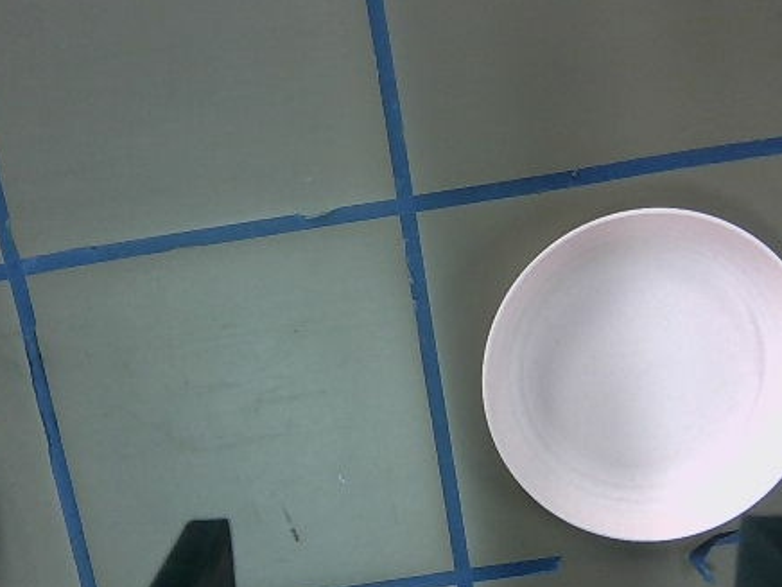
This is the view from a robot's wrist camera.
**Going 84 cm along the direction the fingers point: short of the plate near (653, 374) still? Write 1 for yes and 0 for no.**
0

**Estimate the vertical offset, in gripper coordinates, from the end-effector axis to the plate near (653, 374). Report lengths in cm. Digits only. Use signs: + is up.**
-5.7

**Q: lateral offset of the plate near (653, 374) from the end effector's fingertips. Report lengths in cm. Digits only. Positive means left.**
-11.9

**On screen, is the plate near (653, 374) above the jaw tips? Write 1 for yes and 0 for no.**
1

